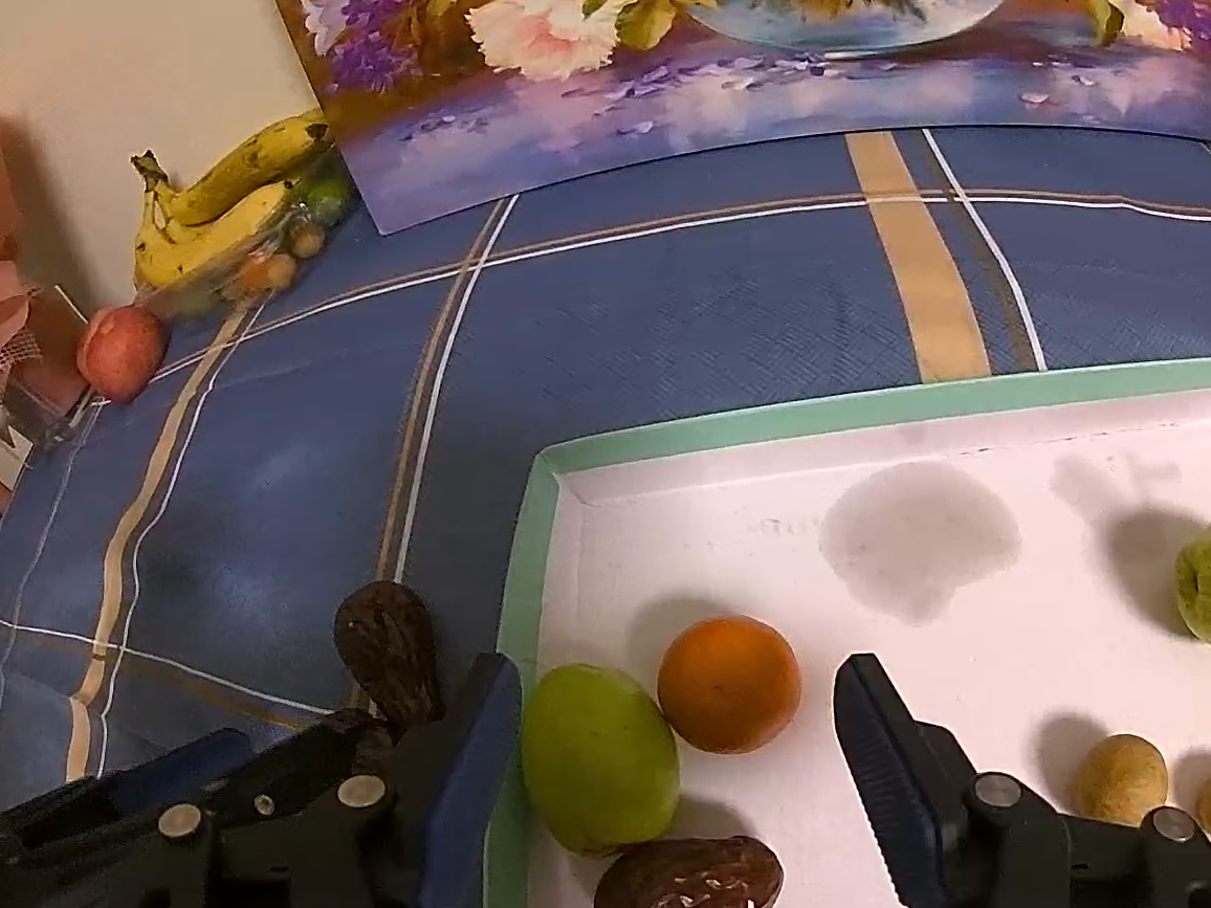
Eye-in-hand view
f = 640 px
- The orange at pixel [728, 681] less wide than 0.05m? (yes/no)
- yes
- Which has the lower depth value, the green fruit at pixel [600, 760] or the tray at pixel [941, 397]?
- the green fruit
- please estimate depth for the orange at pixel [728, 681]
- about 0.149m
